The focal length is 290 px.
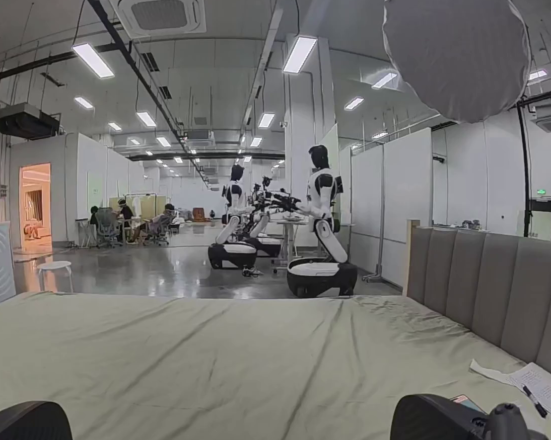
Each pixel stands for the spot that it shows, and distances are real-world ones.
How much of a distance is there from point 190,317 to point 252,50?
755.3 centimetres

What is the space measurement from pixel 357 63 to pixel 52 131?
8.47 m

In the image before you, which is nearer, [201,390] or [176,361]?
[201,390]

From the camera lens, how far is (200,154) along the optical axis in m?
8.50

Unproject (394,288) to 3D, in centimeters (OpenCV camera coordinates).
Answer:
(148.2, 78.9, 329.6)

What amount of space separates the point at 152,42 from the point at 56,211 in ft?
16.65

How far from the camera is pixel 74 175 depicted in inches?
243.35

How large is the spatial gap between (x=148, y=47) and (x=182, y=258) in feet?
18.36

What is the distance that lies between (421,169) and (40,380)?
3307mm

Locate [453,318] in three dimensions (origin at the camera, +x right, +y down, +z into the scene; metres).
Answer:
(0.710, 0.345, 0.952)

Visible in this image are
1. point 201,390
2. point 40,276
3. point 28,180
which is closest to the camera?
point 201,390

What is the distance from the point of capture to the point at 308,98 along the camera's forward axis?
6.55 m

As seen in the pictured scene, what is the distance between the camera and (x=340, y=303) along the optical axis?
119.3cm

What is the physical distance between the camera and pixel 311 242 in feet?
19.40

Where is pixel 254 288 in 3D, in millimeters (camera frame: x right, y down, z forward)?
(-233, 791, 3231)

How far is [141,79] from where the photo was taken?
5.10 meters

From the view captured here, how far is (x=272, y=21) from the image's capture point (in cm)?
437.2

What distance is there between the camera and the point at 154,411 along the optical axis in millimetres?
409

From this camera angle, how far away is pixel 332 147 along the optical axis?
4102 mm

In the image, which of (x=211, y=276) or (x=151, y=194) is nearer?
(x=211, y=276)

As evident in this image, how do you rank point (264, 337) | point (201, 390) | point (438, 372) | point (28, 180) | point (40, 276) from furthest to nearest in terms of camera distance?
point (28, 180) → point (40, 276) → point (264, 337) → point (438, 372) → point (201, 390)

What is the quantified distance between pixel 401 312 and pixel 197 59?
7.76 metres

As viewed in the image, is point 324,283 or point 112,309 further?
point 324,283
